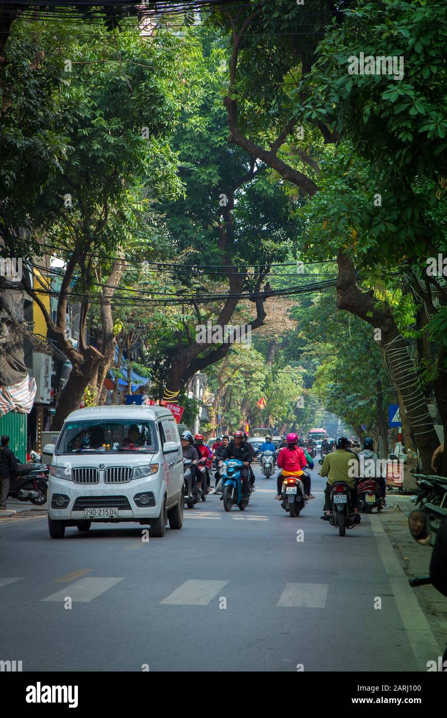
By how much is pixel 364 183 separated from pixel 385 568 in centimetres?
673

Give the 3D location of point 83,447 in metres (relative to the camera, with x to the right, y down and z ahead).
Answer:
(-2.27, 1.44, 14.62)

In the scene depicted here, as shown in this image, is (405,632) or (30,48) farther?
(30,48)

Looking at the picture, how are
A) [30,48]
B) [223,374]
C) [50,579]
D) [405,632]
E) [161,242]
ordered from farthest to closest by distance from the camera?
[223,374], [161,242], [30,48], [50,579], [405,632]

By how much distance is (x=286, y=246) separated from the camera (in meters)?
42.5

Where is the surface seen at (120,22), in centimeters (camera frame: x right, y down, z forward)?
(-253, -823, 2206)

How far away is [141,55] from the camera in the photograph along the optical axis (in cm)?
2319

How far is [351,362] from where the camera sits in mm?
43312

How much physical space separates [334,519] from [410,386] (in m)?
6.11

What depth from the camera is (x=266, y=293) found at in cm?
3472

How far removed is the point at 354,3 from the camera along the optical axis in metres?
16.4

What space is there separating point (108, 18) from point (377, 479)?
1145 centimetres

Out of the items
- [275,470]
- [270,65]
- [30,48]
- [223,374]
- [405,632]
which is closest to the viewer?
[405,632]

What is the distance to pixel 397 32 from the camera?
10625 mm

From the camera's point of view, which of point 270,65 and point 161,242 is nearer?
point 270,65

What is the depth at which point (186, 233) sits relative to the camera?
40344 mm

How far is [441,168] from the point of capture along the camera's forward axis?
1068 centimetres

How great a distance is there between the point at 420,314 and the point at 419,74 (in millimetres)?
15036

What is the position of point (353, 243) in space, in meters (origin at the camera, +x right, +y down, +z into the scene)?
(2.65, -2.35, 18.34)

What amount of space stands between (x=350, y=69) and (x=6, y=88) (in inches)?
320

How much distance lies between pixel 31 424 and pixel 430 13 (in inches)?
1108

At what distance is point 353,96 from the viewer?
10969 mm

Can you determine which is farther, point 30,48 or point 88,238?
point 88,238
